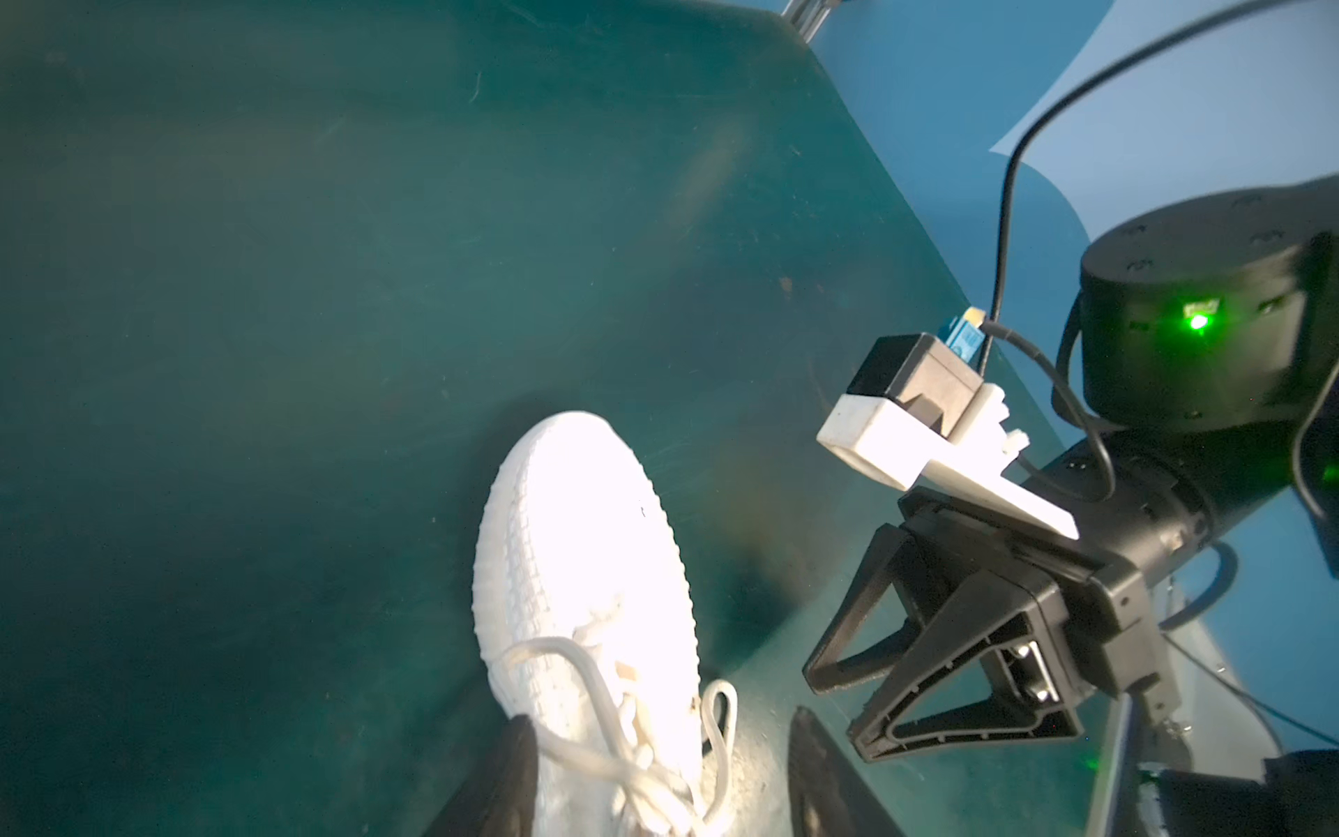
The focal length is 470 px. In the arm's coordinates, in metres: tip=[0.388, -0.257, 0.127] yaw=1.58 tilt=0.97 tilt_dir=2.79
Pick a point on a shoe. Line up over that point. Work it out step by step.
Shoe: at (583, 605)
Where the gripper would land: (554, 709)
Gap right in the image ≈ 0.008 m
Gap up in the image ≈ 0.031 m
Image right, in the arm's axes = (cos(yaw), sin(yaw)) = (cos(1.58), sin(1.58)) = (-0.009, 1.000)
Image up, in the arm's axes = (-sin(yaw), cos(yaw)) = (-1.000, -0.009)
Move = gap right * image right + gap up * image up = 0.008 * (-0.009, 1.000) + 0.031 * (-1.000, -0.009) = (-0.031, 0.008) m
Target = tip + move = (0.388, -0.257) + (-0.031, 0.008) = (0.357, -0.249) m
Distance to move = sqrt((-0.031)^2 + 0.008^2) = 0.032 m
Lined up already (within 0.02 m)? 0.032 >= 0.02, so no
